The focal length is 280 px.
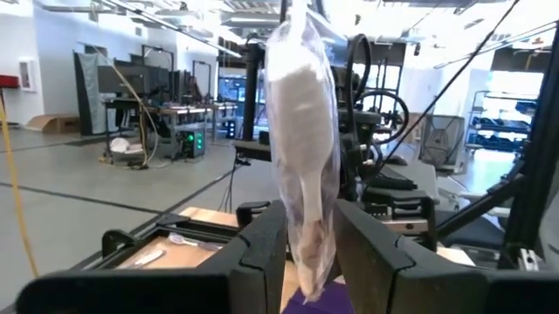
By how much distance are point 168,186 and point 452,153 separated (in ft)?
11.384

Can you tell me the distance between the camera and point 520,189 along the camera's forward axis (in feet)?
1.580

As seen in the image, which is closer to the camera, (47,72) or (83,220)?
(83,220)

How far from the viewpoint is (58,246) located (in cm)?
205.9

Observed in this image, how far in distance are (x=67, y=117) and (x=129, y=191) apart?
11.249ft

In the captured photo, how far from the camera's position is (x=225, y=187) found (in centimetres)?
360.7

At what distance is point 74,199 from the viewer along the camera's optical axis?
287.6cm

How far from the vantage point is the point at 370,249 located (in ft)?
0.231

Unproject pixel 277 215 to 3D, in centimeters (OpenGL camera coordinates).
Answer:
(-0.1, -1.7, -8.9)

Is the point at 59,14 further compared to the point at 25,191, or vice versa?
the point at 59,14

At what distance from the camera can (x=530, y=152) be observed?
1.540 ft

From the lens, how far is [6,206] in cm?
258.5

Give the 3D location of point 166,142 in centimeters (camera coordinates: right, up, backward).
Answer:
(-192.7, 28.8, -471.1)

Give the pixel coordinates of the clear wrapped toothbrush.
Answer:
[301, 166]

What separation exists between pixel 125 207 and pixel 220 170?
1650mm

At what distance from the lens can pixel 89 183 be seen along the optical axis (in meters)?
3.337

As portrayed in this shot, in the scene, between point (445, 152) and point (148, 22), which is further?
point (148, 22)

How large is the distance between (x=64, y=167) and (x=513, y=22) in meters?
6.461
